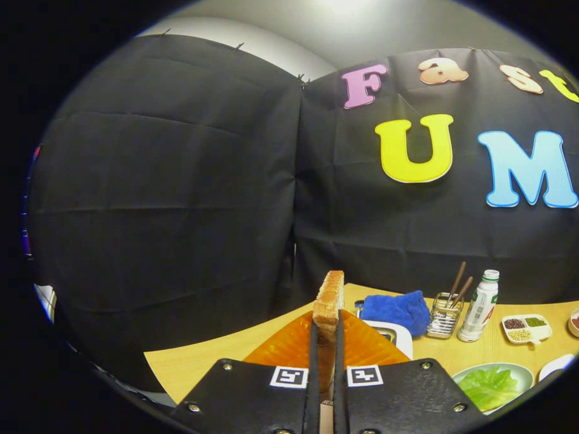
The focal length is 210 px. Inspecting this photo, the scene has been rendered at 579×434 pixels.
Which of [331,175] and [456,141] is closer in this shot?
[456,141]

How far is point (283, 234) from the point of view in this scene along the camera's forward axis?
106.3 centimetres

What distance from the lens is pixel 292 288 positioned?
43.22 inches

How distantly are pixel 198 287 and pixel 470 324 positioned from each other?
0.907 meters

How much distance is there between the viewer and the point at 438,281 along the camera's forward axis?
0.536 metres

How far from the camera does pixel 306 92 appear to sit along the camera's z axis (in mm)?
1119

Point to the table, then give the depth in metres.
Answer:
[203,362], 0.298 metres

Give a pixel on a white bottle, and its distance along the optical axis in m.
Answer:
(479, 308), 0.250 m

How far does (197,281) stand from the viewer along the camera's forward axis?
2.473 ft

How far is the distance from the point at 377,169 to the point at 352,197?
0.562 feet

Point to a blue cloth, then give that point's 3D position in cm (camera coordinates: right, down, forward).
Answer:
(397, 311), at (23.5, 24.5, 37.9)

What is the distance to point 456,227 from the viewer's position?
50.9cm

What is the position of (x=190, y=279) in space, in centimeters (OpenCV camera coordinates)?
(-40.5, 27.0, 73.4)

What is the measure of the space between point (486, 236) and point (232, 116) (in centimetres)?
113.6

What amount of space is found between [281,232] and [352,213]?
15.29 inches

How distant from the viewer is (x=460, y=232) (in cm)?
49.7

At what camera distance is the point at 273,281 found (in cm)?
101.3

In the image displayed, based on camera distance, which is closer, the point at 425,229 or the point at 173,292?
the point at 425,229

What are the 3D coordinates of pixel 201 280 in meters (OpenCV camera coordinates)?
(-0.370, 0.284, 0.765)

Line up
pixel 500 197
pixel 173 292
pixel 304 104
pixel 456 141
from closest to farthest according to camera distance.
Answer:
1. pixel 500 197
2. pixel 456 141
3. pixel 173 292
4. pixel 304 104

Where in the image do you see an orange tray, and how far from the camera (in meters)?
[292,345], 0.088 meters

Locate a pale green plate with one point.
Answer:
(525, 375)
